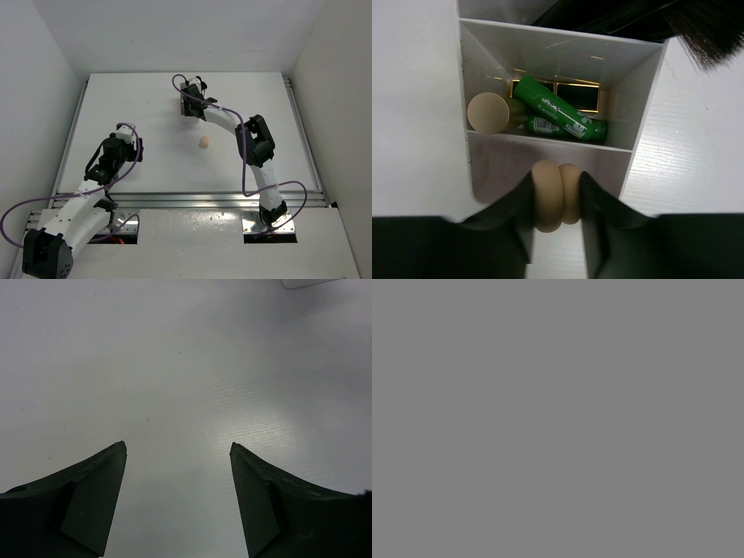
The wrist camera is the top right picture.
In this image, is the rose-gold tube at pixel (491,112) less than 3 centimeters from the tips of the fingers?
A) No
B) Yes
A
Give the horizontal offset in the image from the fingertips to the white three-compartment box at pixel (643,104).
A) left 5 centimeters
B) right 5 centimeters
B
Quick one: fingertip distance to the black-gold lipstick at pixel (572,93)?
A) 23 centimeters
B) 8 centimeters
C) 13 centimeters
B
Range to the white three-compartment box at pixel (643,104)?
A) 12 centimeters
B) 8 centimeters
A
